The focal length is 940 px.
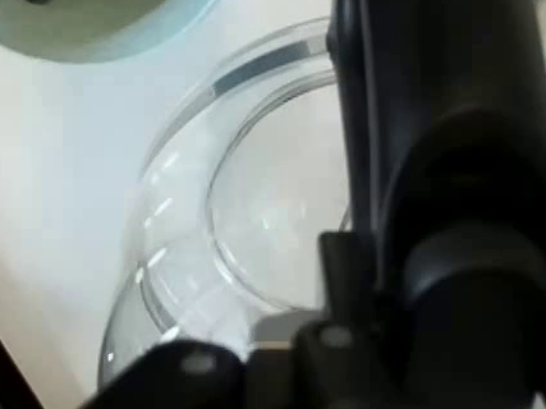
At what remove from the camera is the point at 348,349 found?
12.4 cm

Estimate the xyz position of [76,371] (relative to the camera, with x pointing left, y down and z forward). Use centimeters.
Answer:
(9.9, 8.4, 47.5)

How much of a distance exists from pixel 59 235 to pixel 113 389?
0.326 meters

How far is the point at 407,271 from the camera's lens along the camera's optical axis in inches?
5.49

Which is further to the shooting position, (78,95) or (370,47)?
(78,95)

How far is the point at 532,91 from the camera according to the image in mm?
138

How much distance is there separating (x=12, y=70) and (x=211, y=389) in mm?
302

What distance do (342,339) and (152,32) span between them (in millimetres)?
149

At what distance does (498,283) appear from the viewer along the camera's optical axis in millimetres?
133

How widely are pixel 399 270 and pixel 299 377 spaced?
28mm

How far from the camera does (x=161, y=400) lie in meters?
0.111

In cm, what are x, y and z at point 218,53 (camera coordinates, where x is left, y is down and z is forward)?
(2.2, -6.2, 38.2)

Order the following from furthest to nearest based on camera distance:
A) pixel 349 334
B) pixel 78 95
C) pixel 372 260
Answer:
pixel 78 95 > pixel 372 260 > pixel 349 334

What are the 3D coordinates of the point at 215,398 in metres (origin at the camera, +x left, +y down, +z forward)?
(0.007, 0.023, 0.113)

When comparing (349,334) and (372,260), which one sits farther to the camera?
(372,260)

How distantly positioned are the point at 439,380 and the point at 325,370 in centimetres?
2.7

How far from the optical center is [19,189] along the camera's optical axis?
41.9 cm

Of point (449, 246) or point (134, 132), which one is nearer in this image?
point (449, 246)

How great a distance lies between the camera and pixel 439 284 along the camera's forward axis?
13.3 centimetres

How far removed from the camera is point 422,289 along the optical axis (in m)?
0.134

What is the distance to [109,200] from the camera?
0.420m

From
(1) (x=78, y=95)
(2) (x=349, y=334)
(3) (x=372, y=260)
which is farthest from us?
(1) (x=78, y=95)
